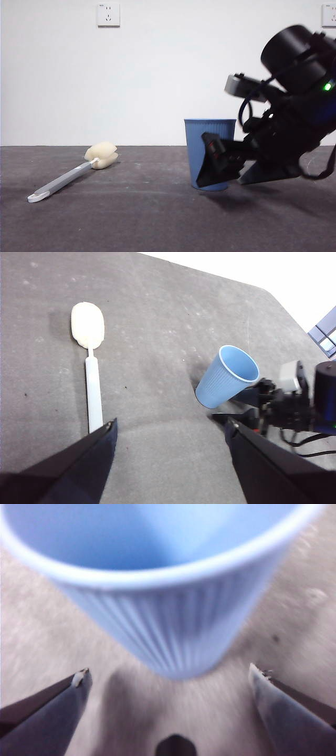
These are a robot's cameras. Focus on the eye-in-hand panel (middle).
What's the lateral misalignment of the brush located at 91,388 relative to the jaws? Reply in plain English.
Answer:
The lateral shift required before the jaws line up with the brush located at 91,388 is 4.7 inches left.
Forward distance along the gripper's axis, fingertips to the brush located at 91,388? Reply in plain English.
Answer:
Along the tool axis, the brush located at 91,388 sits beyond the tool tip by 8.4 inches.
